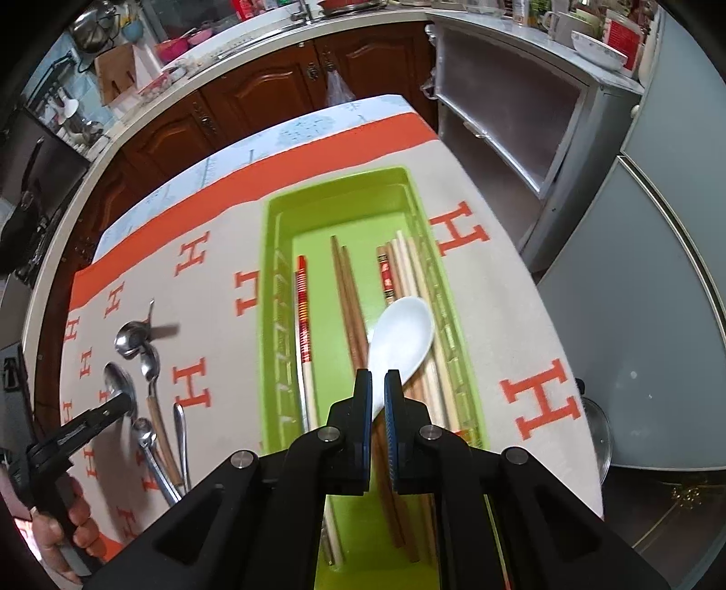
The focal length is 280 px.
Seen from the camera, of the spot at pixel (447, 374) and the spot at pixel (397, 181) the further one is the spot at pixel (397, 181).
The actual distance between the spot at pixel (138, 319) and the spot at pixel (596, 294) is close to seventy-eight centimetres.
The distance between the lens and the spot at pixel (596, 294) is forty-five centimetres.
The camera sees the spot at pixel (353, 452) at a depth of seven centimetres.
The distance between the lens and the spot at pixel (138, 319) is twenty-four centimetres.
In this photo, of the spot at pixel (556, 263) and the spot at pixel (346, 367), the one closer to the camera is the spot at pixel (346, 367).
